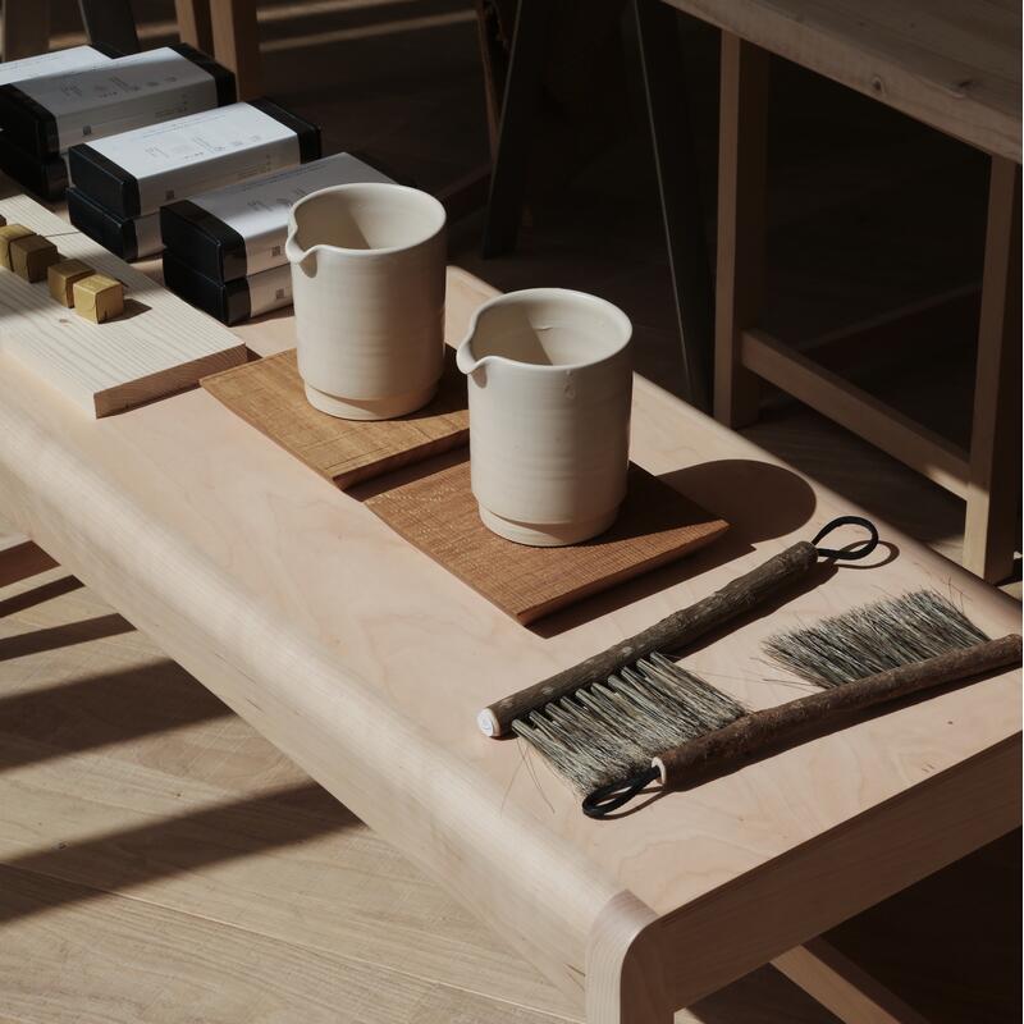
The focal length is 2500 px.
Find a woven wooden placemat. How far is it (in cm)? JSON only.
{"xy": [543, 567], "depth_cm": 128.6}
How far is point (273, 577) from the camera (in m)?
1.299
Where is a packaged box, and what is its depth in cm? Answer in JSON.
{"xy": [191, 156], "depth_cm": 161.4}
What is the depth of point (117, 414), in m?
1.444
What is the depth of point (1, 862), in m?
1.781
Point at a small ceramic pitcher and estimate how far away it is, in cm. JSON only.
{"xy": [549, 414], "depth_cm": 124.1}
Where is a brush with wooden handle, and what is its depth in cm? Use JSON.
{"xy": [684, 624], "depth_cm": 124.7}
